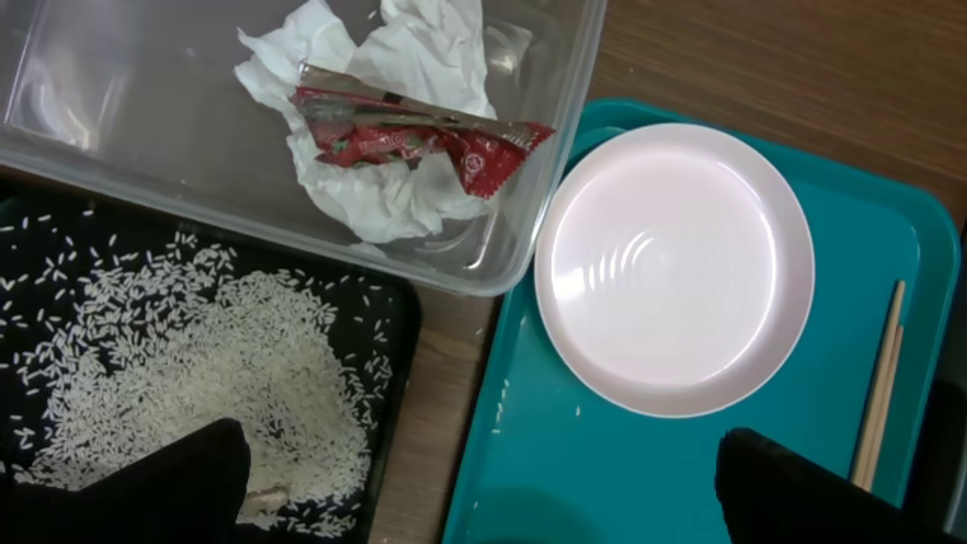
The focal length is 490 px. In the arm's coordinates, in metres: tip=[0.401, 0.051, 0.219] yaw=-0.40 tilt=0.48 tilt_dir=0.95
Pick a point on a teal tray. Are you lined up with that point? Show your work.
Teal tray: pixel (596, 476)
Spot straight below the gripper: (442, 330)
Error right in the image: about 0.103 m
Error up in the image: about -0.098 m
Image right, in the arm's axes = (cos(yaw), sin(yaw)) = (cos(-0.40), sin(-0.40)) = (0.921, -0.389)
Image up, in the arm's axes = (-sin(yaw), cos(yaw)) = (0.389, 0.921)
Move = error right * image right + error up * image up = 0.103 * (0.921, -0.389) + (-0.098) * (0.389, 0.921) = (0.057, -0.130) m
New position = tip + move = (0.401, 0.051) + (0.057, -0.130) = (0.458, -0.079) m
Distance to move = sqrt(0.057^2 + (-0.130)^2) = 0.142 m
Lined up (within 0.02 m)? 0.142 >= 0.02, so no
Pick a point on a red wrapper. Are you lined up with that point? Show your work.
Red wrapper: pixel (373, 127)
Spot straight below the gripper: (442, 330)
Error right in the image: about -0.039 m
Error up in the image: about 0.110 m
Image right, in the arm's axes = (cos(yaw), sin(yaw)) = (cos(-0.40), sin(-0.40)) = (0.921, -0.389)
Image up, in the arm's axes = (-sin(yaw), cos(yaw)) = (0.389, 0.921)
Move = error right * image right + error up * image up = -0.039 * (0.921, -0.389) + 0.110 * (0.389, 0.921) = (0.007, 0.116) m
New position = tip + move = (0.401, 0.051) + (0.007, 0.116) = (0.408, 0.167) m
Distance to move = sqrt(0.007^2 + 0.116^2) = 0.116 m
Lined up (within 0.02 m)? 0.116 >= 0.02, so no
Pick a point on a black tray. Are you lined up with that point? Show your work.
Black tray: pixel (142, 227)
Spot straight below the gripper: (442, 330)
Error right in the image: about -0.182 m
Error up in the image: about 0.061 m
Image right, in the arm's axes = (cos(yaw), sin(yaw)) = (cos(-0.40), sin(-0.40)) = (0.921, -0.389)
Image up, in the arm's axes = (-sin(yaw), cos(yaw)) = (0.389, 0.921)
Move = error right * image right + error up * image up = -0.182 * (0.921, -0.389) + 0.061 * (0.389, 0.921) = (-0.144, 0.127) m
New position = tip + move = (0.401, 0.051) + (-0.144, 0.127) = (0.257, 0.178) m
Distance to move = sqrt((-0.144)^2 + 0.127^2) = 0.192 m
Lined up (within 0.02 m)? 0.192 >= 0.02, so no
